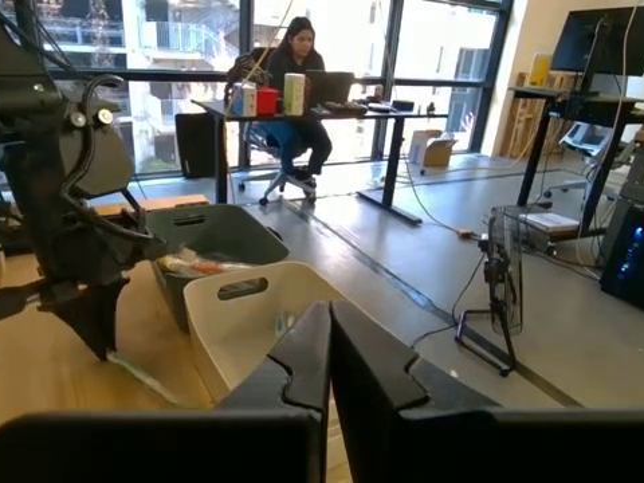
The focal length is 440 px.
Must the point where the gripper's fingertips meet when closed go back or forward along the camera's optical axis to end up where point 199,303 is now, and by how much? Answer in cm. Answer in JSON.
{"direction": "forward", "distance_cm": 31.1}

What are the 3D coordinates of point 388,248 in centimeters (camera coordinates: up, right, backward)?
(-4.8, 42.2, -282.9)

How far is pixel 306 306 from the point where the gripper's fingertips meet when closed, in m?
0.368

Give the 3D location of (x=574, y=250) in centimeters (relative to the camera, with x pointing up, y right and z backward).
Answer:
(-5.8, 166.3, -296.0)

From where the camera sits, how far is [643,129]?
280.6 cm

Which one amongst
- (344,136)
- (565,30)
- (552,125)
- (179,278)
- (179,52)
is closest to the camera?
(179,278)

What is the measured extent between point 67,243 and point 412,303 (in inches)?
79.53

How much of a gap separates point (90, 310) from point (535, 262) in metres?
2.895

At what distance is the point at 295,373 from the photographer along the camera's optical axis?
6.7cm

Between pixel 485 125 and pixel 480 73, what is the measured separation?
606mm

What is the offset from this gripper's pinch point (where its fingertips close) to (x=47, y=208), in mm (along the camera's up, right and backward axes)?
(45, -226, -226)

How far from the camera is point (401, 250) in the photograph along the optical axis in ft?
9.261

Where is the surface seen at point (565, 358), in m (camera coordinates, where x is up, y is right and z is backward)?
(-0.507, 1.045, -1.927)

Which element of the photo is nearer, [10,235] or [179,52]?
[10,235]

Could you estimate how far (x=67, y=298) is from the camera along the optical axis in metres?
0.377

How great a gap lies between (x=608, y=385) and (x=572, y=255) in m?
1.295

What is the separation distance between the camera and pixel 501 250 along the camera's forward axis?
184.4cm

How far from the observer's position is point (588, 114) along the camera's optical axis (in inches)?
106.46

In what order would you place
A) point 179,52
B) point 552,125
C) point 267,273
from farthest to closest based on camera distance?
1. point 552,125
2. point 179,52
3. point 267,273

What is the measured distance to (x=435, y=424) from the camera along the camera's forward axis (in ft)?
0.154

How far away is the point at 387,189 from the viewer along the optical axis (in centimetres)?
342.4

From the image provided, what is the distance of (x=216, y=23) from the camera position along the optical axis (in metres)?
3.378

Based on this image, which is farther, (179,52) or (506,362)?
(179,52)

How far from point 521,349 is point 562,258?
3.982 ft

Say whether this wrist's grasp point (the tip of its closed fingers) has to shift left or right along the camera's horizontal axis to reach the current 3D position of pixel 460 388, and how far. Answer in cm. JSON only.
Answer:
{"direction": "right", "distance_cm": 1.7}

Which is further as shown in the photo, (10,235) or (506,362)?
(506,362)

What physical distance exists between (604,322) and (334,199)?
6.764 feet
